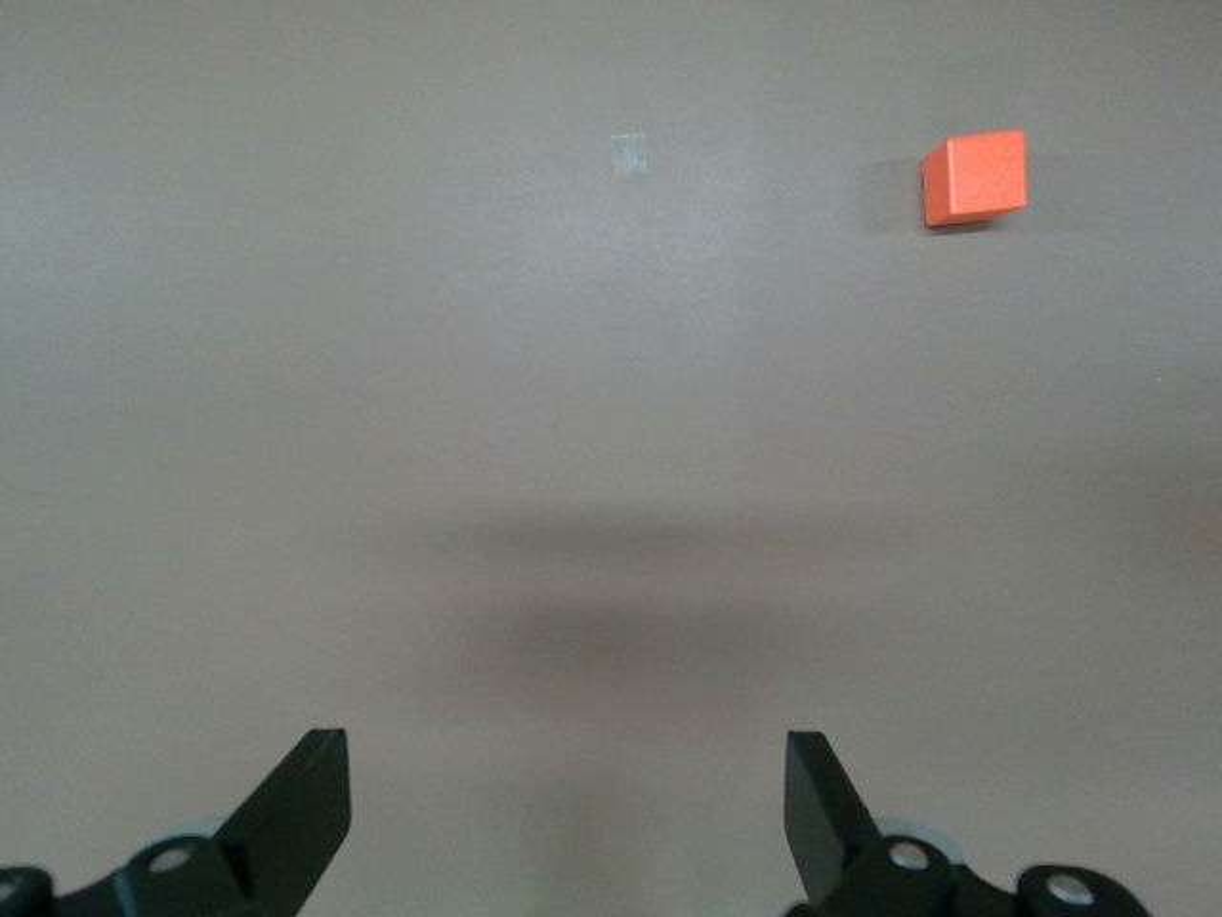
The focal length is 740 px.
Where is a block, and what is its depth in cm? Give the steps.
Pixel: (974, 172)
Edge pixels: (969, 136), (980, 220)
Size in pixels = √((980 − 969)² + (220 − 136)²) = 85 px
Actual size ≈ 5.3 cm
Distance from the camera = focal length × actual size ÷ size in pixels = 740 × 5.3 ÷ 85 = 46.1 cm
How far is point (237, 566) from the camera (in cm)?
59.5
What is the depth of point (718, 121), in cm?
52.6
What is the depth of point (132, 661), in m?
0.613
